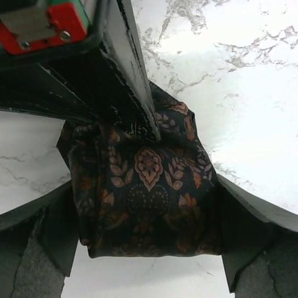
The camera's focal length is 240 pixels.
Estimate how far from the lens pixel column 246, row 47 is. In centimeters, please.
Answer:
13.7
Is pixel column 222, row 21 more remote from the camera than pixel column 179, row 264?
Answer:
nope
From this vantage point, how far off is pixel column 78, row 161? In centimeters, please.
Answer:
11.4
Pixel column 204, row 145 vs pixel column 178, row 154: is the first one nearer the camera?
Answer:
nope
